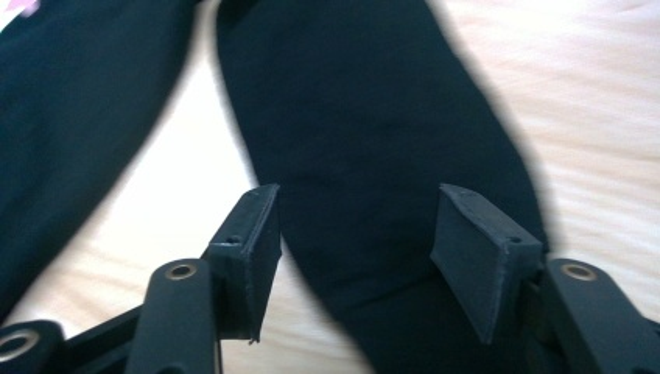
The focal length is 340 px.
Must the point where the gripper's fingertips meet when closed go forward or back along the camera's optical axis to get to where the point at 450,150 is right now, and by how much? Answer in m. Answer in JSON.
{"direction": "forward", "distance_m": 0.025}

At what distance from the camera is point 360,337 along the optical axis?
9.8cm

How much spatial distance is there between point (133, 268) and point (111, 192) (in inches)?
1.43

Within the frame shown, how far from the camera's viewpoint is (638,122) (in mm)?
145

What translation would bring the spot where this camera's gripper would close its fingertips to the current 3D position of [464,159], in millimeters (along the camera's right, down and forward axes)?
(45, -17, 23)

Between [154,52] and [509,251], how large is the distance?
18.1 cm

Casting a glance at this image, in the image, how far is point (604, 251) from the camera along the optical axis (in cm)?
12.5

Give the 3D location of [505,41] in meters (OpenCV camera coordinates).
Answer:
(0.086, -0.071, 0.164)

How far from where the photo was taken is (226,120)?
0.509 ft

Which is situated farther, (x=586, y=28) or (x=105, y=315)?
(x=586, y=28)

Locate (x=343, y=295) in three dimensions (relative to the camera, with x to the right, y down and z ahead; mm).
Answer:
(4, 34, 104)

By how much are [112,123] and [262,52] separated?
0.079 m

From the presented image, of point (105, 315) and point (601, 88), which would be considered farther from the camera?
point (601, 88)

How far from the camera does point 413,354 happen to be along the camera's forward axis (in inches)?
3.75

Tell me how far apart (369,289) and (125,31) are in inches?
7.02

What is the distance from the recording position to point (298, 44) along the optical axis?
17.3cm

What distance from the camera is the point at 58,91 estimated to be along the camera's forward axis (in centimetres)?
16.3

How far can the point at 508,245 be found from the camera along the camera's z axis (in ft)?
0.223

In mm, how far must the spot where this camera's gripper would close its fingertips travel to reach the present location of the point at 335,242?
14

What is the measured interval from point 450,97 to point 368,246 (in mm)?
84

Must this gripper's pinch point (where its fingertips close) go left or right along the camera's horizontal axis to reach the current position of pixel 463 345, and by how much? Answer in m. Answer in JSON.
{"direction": "right", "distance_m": 0.029}

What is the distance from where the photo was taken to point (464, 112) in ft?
0.493

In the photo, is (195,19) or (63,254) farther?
(195,19)

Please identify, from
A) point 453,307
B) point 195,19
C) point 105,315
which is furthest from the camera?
point 195,19

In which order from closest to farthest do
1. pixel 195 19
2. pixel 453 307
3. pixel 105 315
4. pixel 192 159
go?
1. pixel 453 307
2. pixel 105 315
3. pixel 192 159
4. pixel 195 19

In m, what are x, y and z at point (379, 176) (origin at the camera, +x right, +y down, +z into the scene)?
(0.019, -0.004, 0.130)

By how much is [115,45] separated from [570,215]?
0.734 ft
